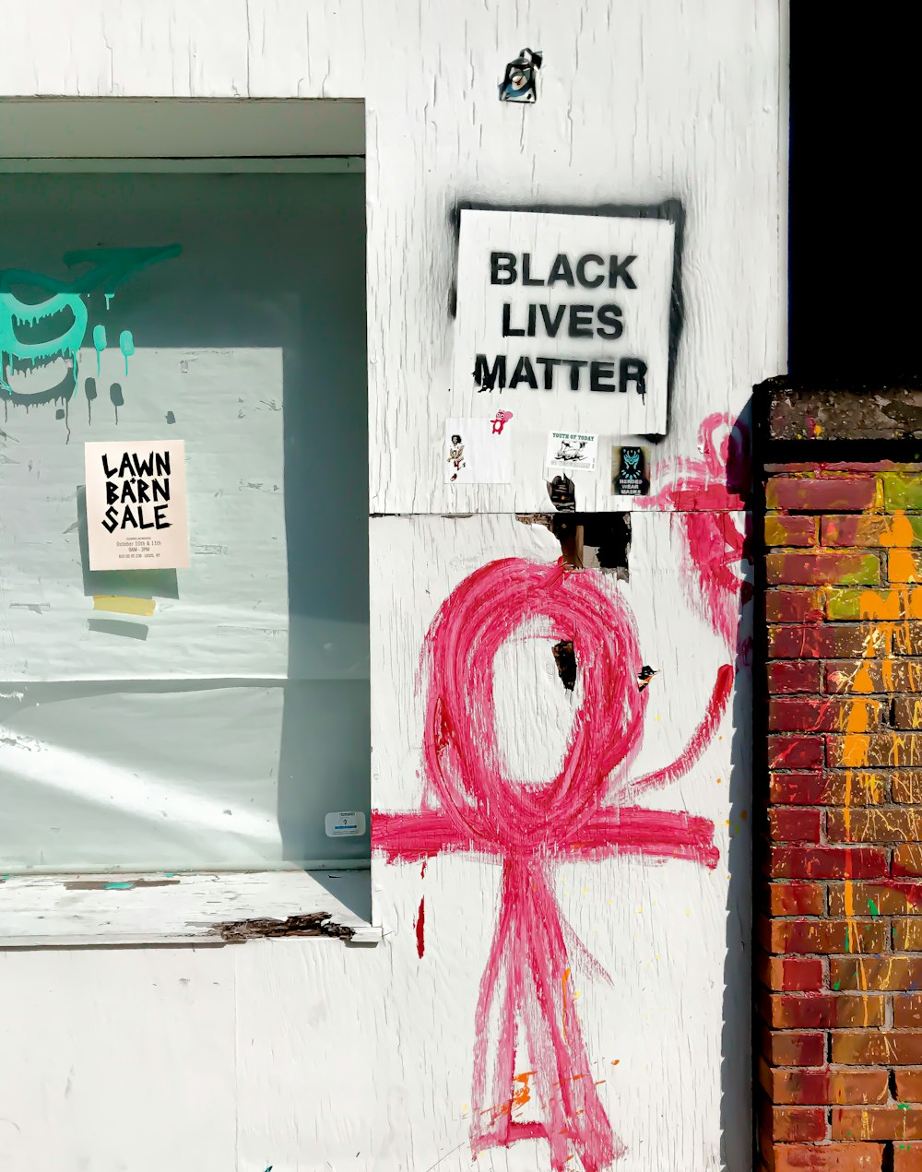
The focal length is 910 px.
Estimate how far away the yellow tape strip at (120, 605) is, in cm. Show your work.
Opposite edges: (93, 603), (155, 608)
Actual span ≈ 18.5 cm
Span in the image = √((155 − 93)² + (608 − 603)²) = 62 px
Depth = focal length × actual span ÷ span in the image = 910 × 18.5 ÷ 62 = 271.5 cm
